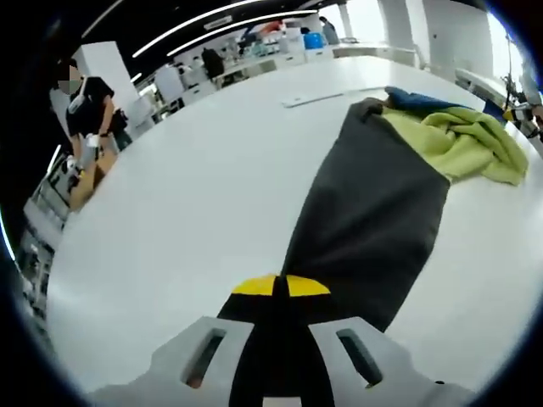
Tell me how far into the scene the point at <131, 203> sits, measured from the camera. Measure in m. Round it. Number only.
0.27

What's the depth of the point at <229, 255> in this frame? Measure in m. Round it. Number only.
0.15

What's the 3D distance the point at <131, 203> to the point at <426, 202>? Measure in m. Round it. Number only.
0.45

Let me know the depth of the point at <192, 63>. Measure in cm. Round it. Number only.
433

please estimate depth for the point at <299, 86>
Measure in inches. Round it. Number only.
17

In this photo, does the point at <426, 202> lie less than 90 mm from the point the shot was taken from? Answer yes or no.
no

